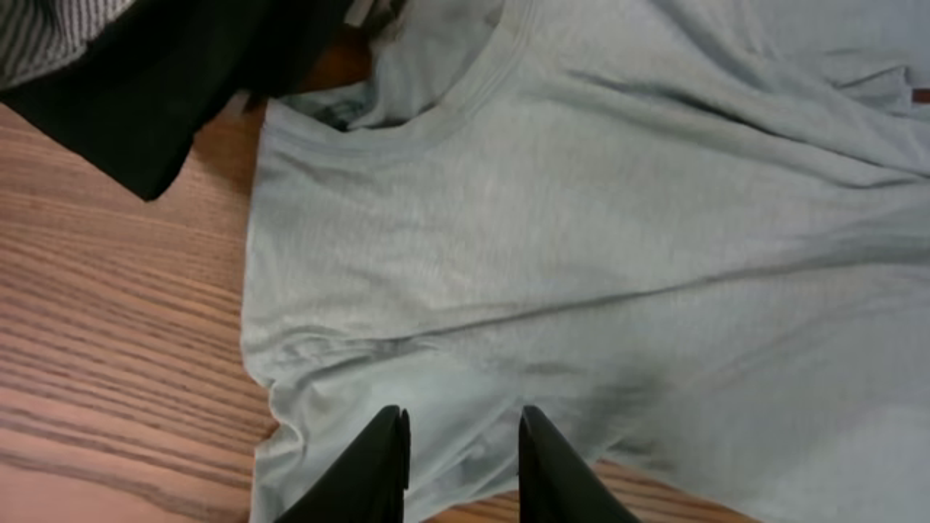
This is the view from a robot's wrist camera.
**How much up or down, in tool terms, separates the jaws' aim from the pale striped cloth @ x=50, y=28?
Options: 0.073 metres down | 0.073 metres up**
0.073 metres up

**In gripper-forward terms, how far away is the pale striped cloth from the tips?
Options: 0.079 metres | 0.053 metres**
0.053 metres

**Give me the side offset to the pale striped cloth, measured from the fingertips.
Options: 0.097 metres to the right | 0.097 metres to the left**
0.097 metres to the left

